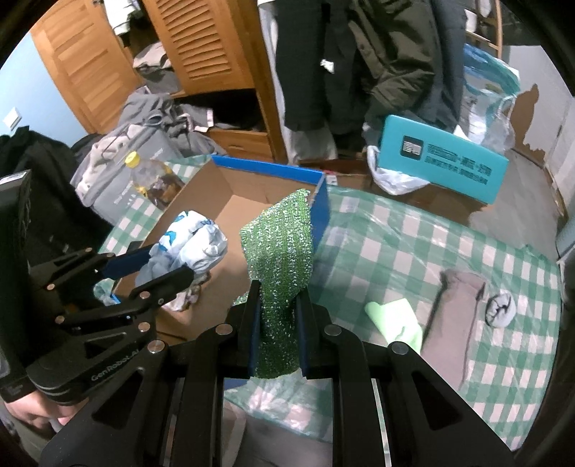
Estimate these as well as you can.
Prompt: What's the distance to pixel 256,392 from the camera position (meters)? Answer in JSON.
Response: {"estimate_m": 0.252}

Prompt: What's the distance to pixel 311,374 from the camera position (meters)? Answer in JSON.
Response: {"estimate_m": 0.063}

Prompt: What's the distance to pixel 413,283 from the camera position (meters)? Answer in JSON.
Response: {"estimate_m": 0.301}

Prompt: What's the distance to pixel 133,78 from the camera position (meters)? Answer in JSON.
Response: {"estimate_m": 0.790}

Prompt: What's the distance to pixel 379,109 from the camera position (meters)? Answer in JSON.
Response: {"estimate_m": 0.404}

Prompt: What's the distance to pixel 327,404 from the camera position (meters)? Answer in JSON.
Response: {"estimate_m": 0.228}

